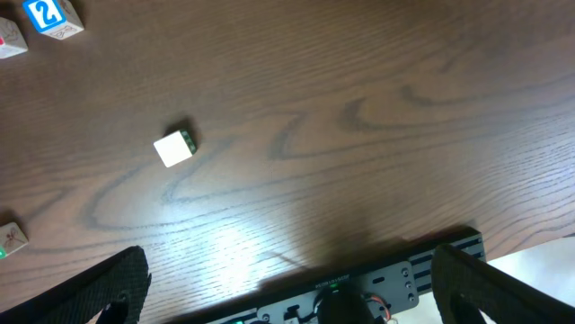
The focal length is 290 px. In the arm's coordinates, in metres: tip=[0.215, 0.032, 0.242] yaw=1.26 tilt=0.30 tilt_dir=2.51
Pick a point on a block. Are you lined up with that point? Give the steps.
Block: pixel (52, 14)
Spot straight below the gripper: (265, 159)
Error right in the picture ≈ -0.200 m
Error up in the picture ≈ 0.145 m
Picture right, in the arm's axes = (cos(yaw), sin(yaw)) = (cos(1.26), sin(1.26)) = (0.306, 0.952)
Picture up, in the arm's axes = (-sin(yaw), cos(yaw)) = (-0.952, 0.306)
Move = error right · picture right + error up · picture up = -0.200 · (0.306, 0.952) + 0.145 · (-0.952, 0.306) = (-0.199, -0.146) m
New position = tip + move = (0.215, 0.032) + (-0.199, -0.146) = (0.016, -0.114) m
Distance to move = √((-0.199)² + (-0.146)²) = 0.247 m
Lined up (within 0.02 m)? 0.247 ≥ 0.02, so no
